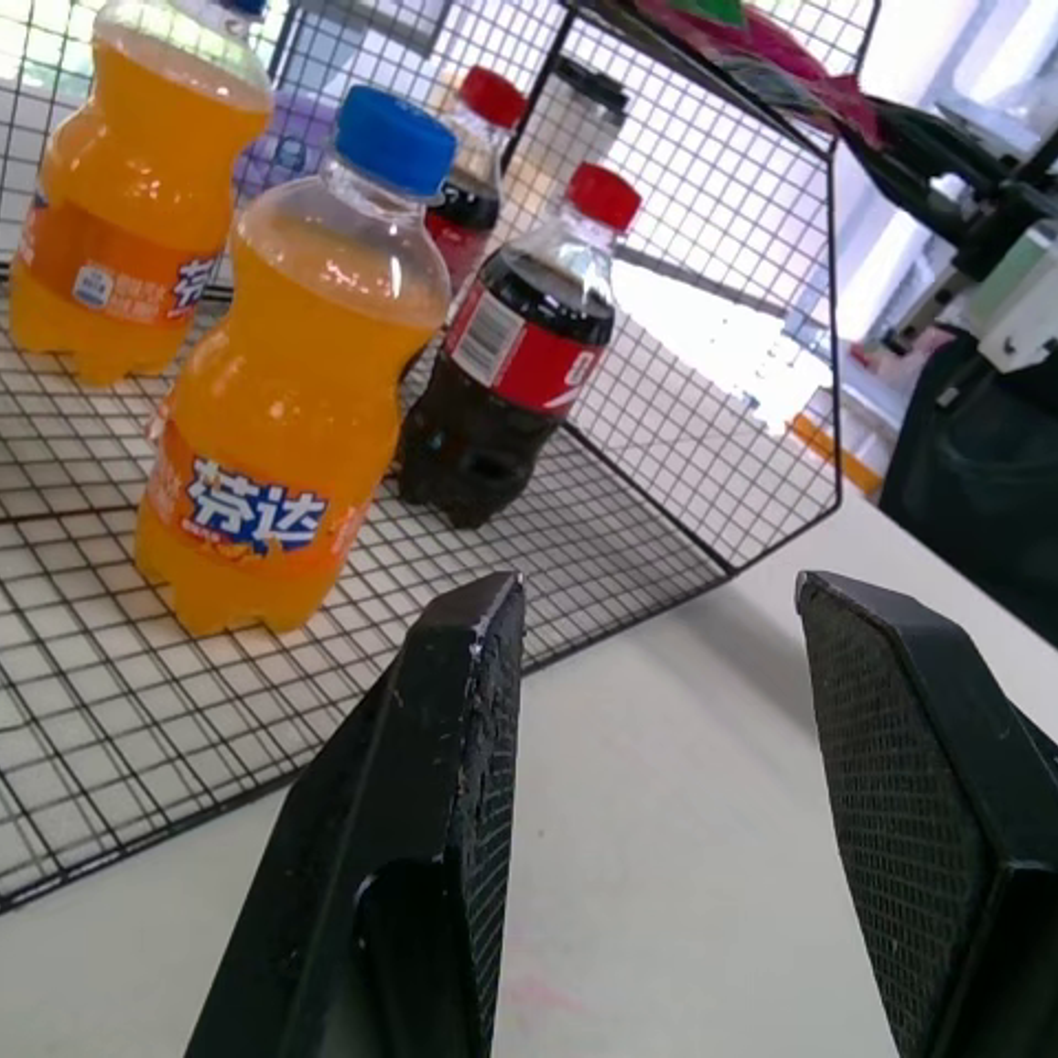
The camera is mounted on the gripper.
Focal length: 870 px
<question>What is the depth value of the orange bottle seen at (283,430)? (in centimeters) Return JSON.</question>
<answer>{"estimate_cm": 22.4}</answer>
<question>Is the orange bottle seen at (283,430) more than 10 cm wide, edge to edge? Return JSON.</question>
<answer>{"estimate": false}</answer>
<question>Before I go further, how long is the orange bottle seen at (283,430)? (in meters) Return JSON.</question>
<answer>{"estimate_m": 0.158}</answer>
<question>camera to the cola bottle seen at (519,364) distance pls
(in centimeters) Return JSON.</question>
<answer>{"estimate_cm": 33.2}</answer>
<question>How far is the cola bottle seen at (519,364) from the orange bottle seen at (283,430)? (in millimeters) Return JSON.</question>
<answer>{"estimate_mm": 126}</answer>
